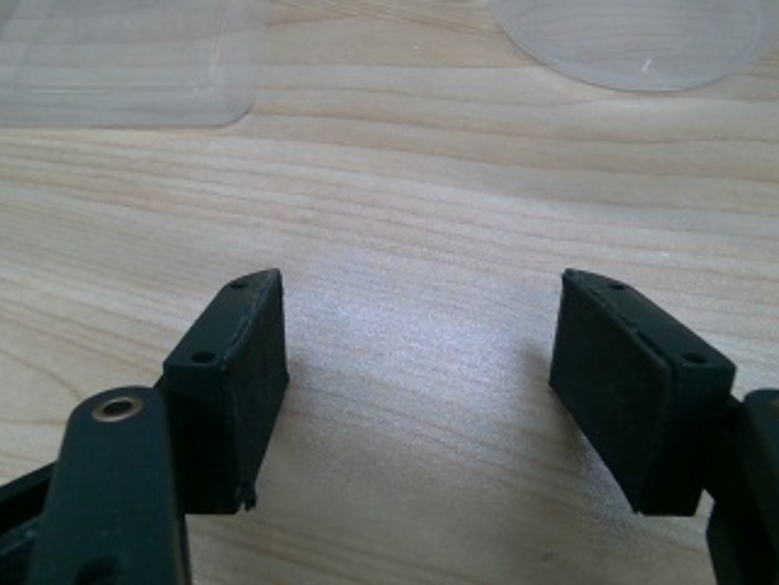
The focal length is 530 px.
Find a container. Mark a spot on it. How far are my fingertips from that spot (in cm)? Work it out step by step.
Where the fingertips would meet: pixel (418, 323), depth ≈ 11.2 cm
Container: pixel (643, 45), depth ≈ 15.7 cm
Ahead = object depth - fingertip depth = 15.7 - 11.2 = 4.5 cm
Right of the fingertips ≈ 7.1 cm
Down from the fingertips ≈ -8.1 cm
Total distance = sqrt(ahead^2 + right^2 + down^2) = sqrt(4.5^2 + 7.1^2 + (-8.1)^2) = 11.7 cm
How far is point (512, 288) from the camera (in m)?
0.118
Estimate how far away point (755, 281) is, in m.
0.119
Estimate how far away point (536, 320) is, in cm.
11.4
